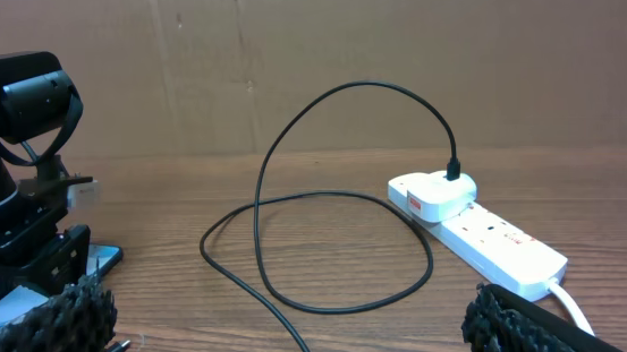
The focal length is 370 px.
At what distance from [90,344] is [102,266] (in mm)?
353

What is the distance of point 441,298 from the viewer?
331mm

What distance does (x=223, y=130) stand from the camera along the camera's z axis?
2.119 ft

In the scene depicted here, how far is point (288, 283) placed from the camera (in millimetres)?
360

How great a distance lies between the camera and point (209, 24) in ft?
1.866

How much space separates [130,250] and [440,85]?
19.54 inches

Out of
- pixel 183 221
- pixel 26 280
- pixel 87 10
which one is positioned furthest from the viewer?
pixel 87 10

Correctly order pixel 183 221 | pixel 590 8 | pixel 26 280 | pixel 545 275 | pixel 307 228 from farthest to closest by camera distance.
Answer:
pixel 590 8 → pixel 183 221 → pixel 307 228 → pixel 545 275 → pixel 26 280

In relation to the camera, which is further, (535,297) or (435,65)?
(435,65)

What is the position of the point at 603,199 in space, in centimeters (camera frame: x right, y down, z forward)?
(34.8, 2.8, 45.1)

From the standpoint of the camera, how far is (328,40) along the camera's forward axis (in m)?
0.564

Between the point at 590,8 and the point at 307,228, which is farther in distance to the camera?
the point at 590,8

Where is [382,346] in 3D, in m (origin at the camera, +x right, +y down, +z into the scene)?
(0.054, 0.134, 0.292)

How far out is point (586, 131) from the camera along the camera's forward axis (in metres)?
0.589

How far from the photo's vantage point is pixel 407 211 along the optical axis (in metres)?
0.436

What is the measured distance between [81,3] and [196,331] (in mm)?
560

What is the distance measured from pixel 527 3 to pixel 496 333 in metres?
0.573

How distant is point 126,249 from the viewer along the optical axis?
0.426 meters

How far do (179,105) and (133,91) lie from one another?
0.282ft

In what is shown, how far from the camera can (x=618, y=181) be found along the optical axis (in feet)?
1.585

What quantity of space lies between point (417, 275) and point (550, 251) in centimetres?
11.7

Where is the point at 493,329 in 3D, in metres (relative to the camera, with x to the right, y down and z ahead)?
(0.043, 0.037, 0.091)

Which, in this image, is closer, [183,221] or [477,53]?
[183,221]
